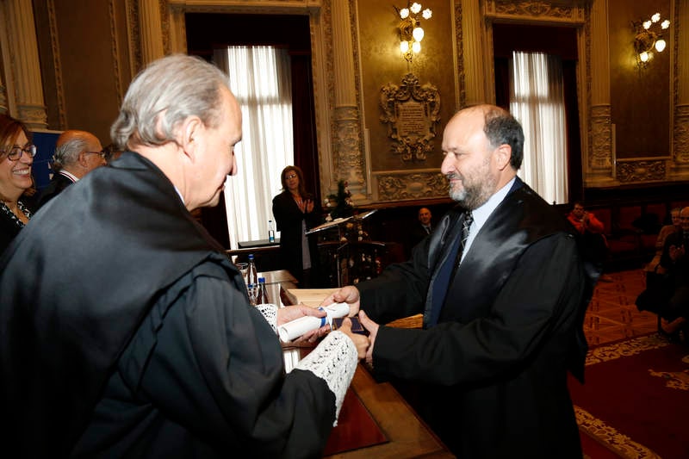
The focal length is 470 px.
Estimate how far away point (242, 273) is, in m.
2.832
